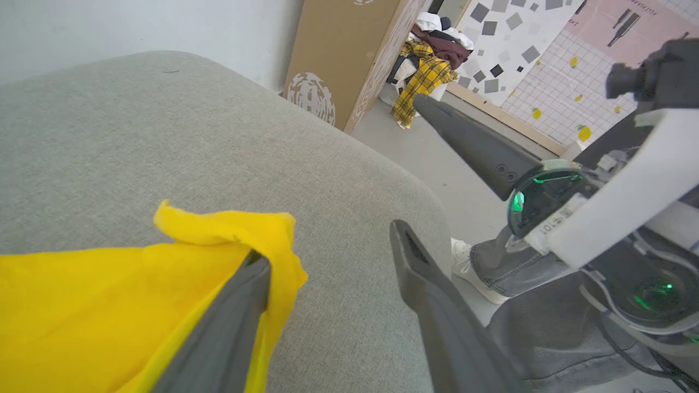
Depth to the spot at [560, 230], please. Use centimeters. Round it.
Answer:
13 cm
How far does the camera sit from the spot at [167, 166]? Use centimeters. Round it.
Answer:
23 cm
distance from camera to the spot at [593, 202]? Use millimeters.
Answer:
118 mm
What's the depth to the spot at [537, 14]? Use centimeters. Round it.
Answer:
160 cm
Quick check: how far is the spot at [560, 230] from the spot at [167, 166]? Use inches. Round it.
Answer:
11 in
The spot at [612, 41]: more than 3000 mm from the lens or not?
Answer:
no
